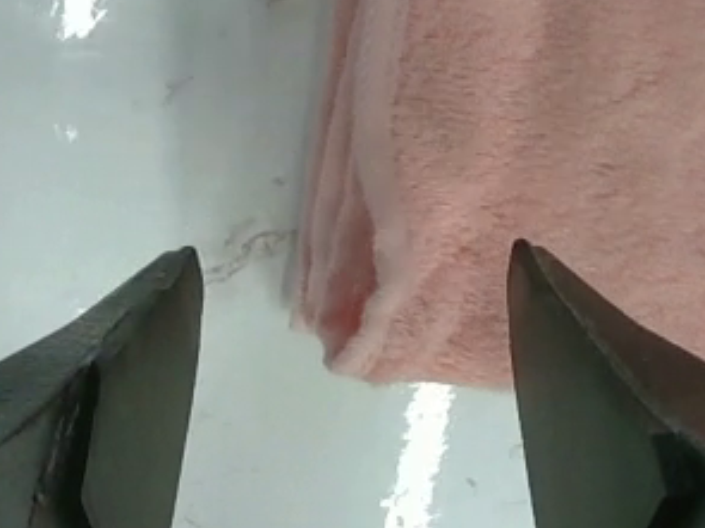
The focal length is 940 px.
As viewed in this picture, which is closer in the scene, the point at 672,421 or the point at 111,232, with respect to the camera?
the point at 672,421

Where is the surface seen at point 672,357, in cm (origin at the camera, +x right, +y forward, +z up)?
(3.4, 10.0, -1.0)

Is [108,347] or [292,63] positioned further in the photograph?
[292,63]

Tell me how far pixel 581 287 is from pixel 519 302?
1.7 centimetres

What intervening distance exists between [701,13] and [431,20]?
4.6cm

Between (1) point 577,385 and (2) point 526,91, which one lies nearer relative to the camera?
(1) point 577,385

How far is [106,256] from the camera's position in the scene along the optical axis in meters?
0.20

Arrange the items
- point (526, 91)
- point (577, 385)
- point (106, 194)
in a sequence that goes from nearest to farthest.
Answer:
point (577, 385)
point (526, 91)
point (106, 194)

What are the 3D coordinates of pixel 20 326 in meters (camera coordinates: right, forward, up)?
(-0.071, 0.204, -0.013)

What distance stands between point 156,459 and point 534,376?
51 millimetres

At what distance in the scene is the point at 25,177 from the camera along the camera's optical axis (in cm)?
18.3

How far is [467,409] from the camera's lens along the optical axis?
0.23 metres

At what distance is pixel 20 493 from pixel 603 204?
122 millimetres

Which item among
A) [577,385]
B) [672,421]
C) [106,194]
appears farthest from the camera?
[106,194]

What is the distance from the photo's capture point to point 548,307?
0.393 feet

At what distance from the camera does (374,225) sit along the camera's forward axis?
0.567 ft

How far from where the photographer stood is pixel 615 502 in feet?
0.30

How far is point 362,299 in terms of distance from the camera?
0.596ft

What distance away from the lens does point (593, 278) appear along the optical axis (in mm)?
176

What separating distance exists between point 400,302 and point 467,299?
0.042 ft

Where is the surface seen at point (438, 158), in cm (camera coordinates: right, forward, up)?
(1.5, 16.5, 1.9)

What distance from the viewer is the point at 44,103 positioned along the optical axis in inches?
6.87
